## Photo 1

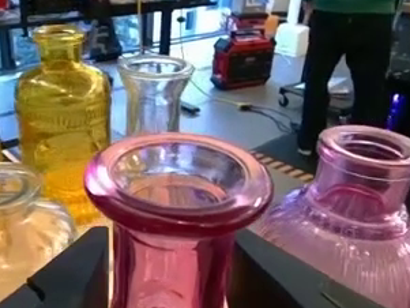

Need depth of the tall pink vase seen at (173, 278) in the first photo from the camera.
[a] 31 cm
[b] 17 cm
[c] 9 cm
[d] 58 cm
c
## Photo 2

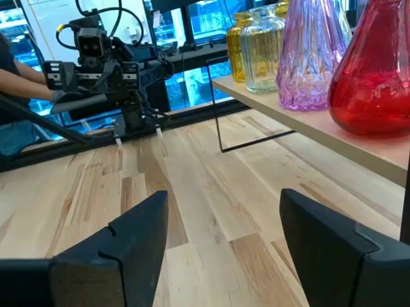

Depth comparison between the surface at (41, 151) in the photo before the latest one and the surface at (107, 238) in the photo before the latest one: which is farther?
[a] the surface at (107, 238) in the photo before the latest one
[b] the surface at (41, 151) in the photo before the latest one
b
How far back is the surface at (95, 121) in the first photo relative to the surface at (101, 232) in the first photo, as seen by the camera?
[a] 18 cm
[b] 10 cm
a
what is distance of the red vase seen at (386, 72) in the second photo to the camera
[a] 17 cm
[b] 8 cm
a
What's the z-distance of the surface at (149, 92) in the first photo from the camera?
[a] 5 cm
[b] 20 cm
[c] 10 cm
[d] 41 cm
b
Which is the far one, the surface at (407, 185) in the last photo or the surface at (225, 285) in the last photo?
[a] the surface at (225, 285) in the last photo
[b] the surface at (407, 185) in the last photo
a
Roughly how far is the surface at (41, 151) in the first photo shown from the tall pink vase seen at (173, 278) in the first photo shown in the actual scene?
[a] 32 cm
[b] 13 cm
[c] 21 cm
c
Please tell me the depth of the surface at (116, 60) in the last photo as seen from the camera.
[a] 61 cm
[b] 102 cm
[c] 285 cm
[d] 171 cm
a
